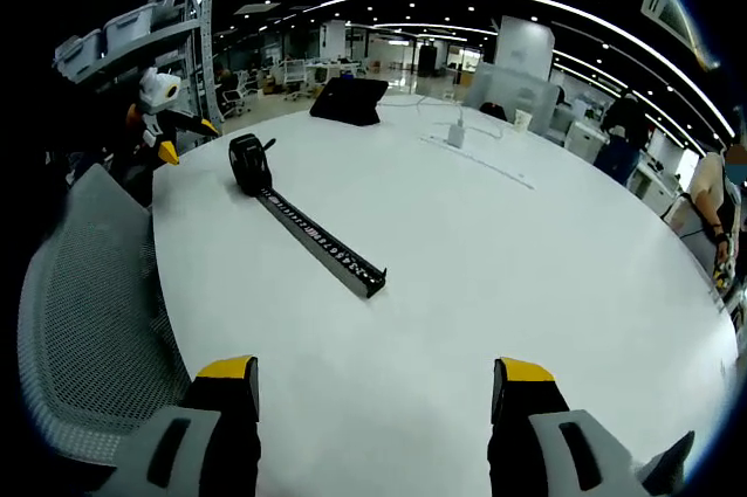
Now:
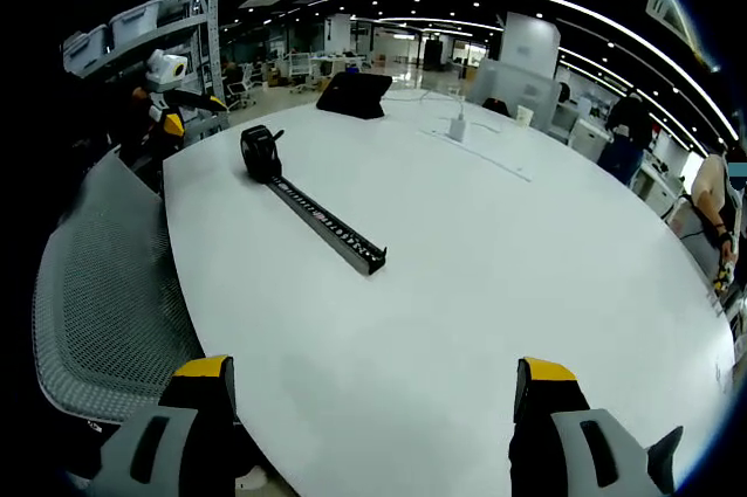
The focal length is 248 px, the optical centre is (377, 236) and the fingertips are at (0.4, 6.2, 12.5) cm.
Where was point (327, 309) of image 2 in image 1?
[321, 337]
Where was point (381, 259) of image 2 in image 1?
[380, 280]
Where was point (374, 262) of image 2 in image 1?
[372, 284]
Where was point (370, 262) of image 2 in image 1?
[368, 284]
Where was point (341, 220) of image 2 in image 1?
[335, 237]
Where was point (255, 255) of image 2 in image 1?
[244, 276]
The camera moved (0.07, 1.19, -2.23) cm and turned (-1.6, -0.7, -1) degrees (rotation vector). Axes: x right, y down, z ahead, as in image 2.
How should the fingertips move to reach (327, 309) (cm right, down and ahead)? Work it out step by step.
In image 1: (321, 337)
Lens distortion: too large to triangulate
Depth: about 21.8 cm
Right of the camera: about -4.6 cm
Down from the camera: about 6.7 cm
From the fingertips = (right, down, depth) - fingertips = (-4.6, 6.7, 21.8) - (0.4, 6.2, 12.5) = (-5.0, 0.5, 9.3) cm
Is that point where the fingertips would close? no
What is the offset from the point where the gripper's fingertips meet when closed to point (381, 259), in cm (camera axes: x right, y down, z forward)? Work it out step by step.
In image 1: (380, 280)
Lens distortion: too large to triangulate
Depth: about 24.8 cm
Right of the camera = (x - centre x) * depth / focal length = (381 - 377) * 24.8 / 248 = 0.4 cm
Down from the camera = (y - centre y) * depth / focal length = (259 - 236) * 24.8 / 248 = 2.3 cm
From the fingertips = (right, down, depth) - fingertips = (0.4, 2.3, 24.8) - (0.4, 6.2, 12.5) = (0.0, -3.9, 12.3) cm
Is that point where the fingertips would close? no
